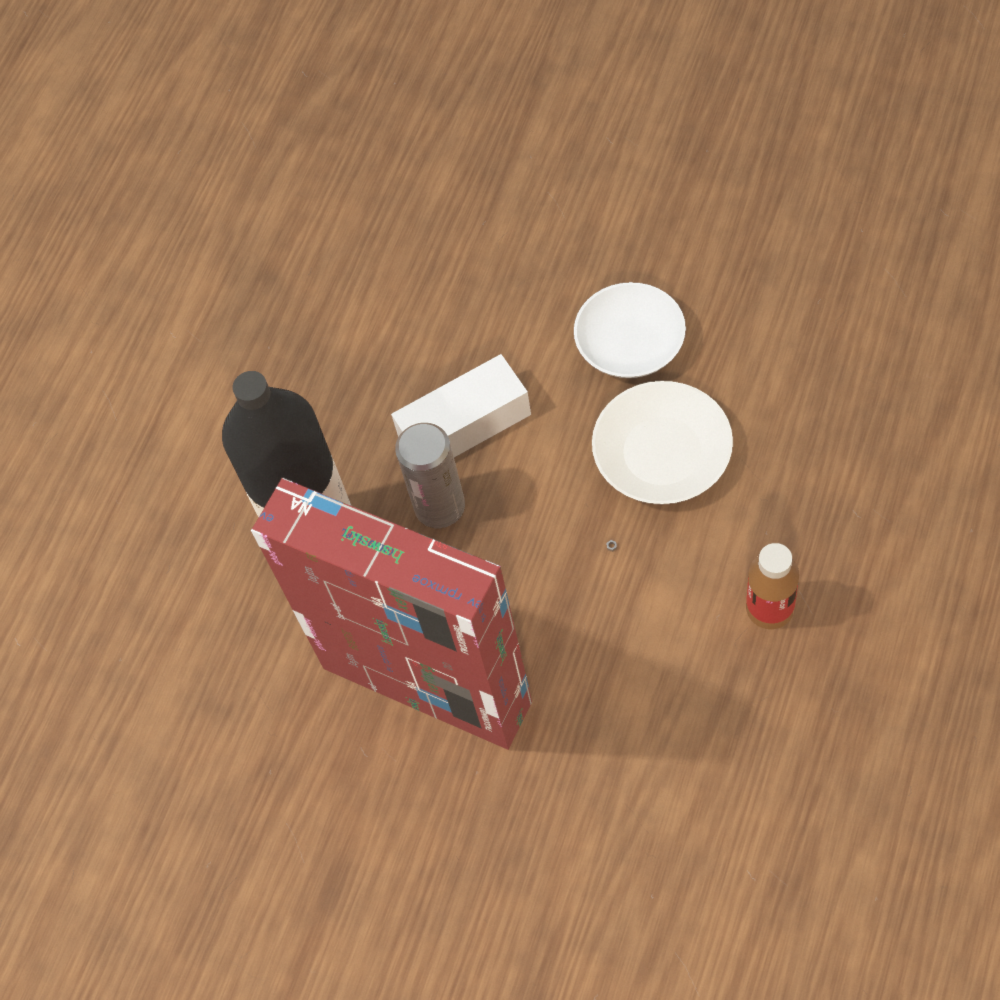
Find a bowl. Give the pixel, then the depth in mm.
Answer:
(629,330), 1810 mm

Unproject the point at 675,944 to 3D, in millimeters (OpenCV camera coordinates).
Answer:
(158, 399, 1515)

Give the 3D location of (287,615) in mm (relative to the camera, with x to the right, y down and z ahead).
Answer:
(-214, 116, 1701)

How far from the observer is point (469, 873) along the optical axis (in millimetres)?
1563

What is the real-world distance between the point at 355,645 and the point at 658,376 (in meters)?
0.466

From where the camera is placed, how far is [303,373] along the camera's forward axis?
183.1cm

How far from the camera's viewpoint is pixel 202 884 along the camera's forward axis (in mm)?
1583

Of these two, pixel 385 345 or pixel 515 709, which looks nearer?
pixel 515 709

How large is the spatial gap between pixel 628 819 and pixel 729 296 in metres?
0.589

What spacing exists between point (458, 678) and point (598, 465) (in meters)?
0.331

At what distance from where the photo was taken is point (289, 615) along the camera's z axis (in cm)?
170.1

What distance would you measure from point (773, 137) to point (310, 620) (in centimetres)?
80.2

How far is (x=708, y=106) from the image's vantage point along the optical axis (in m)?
1.942

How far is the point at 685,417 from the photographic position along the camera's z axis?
68.97 inches

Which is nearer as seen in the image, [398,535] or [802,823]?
[398,535]

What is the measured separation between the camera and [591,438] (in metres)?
1.759

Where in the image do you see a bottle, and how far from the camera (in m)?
[772,587], 1.567 m

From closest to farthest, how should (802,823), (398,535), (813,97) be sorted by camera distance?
(398,535), (802,823), (813,97)

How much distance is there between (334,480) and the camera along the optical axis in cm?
160.2
